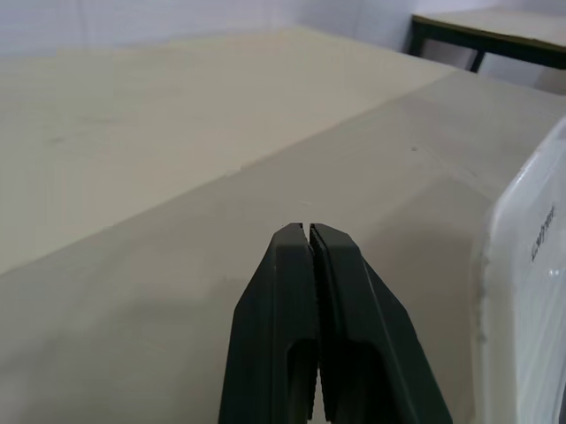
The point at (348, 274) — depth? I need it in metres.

Roughly 0.07 m.

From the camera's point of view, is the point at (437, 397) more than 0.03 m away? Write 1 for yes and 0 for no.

1

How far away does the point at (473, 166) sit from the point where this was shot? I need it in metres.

Roughly 0.33 m from the viewpoint.

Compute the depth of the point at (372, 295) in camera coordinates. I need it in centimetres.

Estimated at 7 cm.

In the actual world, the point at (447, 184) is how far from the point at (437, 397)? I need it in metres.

Around 0.27 m, point to point.

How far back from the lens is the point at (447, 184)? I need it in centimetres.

Roughly 29 cm from the viewpoint.

